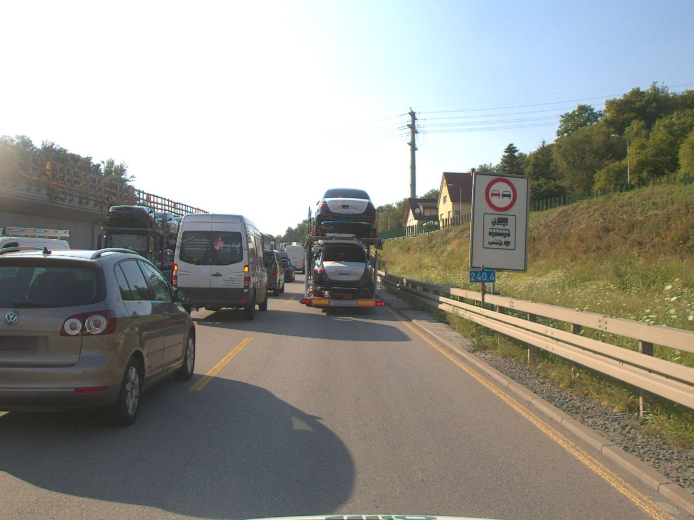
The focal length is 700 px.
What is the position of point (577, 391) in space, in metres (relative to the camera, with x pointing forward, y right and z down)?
(8.46, 2.77, 1.51)

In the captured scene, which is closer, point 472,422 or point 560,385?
point 472,422

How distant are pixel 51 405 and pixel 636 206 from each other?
142 ft

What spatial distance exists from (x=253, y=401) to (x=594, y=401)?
150 inches

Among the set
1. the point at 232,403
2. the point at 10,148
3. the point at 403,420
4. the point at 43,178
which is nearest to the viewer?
the point at 403,420

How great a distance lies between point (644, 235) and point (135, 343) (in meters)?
35.8

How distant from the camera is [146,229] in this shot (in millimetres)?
34262

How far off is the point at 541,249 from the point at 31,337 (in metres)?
47.1

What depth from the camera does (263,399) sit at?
7804mm

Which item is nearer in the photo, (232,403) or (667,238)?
(232,403)

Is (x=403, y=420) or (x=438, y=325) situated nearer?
(x=403, y=420)

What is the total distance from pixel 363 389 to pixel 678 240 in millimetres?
29612

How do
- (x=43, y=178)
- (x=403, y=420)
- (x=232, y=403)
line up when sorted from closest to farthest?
1. (x=403, y=420)
2. (x=232, y=403)
3. (x=43, y=178)

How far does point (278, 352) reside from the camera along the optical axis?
12187 mm

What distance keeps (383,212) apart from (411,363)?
10.1 m

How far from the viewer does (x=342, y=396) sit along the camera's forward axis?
26.8 feet

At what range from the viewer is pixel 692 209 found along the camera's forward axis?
3604 centimetres

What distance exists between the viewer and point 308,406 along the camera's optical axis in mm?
7448

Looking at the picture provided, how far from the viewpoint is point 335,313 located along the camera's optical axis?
21.4 m

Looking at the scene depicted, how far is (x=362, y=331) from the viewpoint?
16.0m

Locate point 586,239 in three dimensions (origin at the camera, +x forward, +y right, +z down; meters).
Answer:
(43.48, 14.82, -1.21)

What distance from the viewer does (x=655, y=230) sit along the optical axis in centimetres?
3584

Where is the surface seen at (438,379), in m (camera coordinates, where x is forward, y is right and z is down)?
(9.36, 1.23, 1.52)
